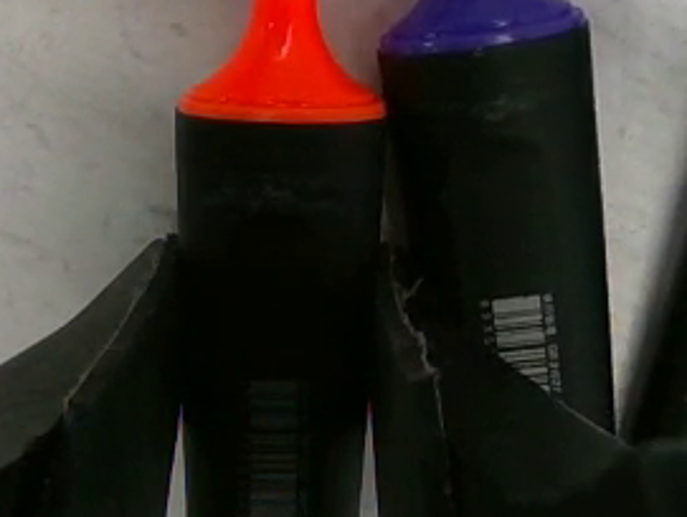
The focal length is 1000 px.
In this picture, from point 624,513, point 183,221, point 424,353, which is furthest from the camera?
point 183,221

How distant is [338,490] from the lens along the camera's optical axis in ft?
0.46

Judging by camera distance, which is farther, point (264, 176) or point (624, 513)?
point (264, 176)

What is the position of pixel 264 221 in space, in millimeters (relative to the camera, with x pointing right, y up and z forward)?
(-10, 5, 125)

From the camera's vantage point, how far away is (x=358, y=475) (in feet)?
0.47

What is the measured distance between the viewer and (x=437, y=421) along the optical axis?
0.287 feet

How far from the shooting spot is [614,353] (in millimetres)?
153

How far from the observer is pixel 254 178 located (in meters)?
0.12

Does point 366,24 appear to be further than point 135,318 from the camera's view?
Yes

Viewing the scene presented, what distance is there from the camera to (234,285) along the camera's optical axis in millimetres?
128

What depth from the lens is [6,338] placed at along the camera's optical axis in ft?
0.53

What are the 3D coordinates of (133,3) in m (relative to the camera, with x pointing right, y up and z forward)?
(-0.030, 0.037, 0.140)

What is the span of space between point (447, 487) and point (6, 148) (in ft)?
0.32

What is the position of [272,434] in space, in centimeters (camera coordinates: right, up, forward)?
(-1.0, -2.3, 13.5)

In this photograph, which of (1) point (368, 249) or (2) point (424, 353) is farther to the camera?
(1) point (368, 249)

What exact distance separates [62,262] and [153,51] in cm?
3.7

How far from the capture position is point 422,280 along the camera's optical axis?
132mm

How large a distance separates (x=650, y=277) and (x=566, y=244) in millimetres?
21

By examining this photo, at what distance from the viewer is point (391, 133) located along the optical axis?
13.5cm

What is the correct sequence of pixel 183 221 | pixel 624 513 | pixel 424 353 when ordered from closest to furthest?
pixel 624 513, pixel 424 353, pixel 183 221

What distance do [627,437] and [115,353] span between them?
88 millimetres

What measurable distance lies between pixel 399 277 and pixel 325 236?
0.039 ft
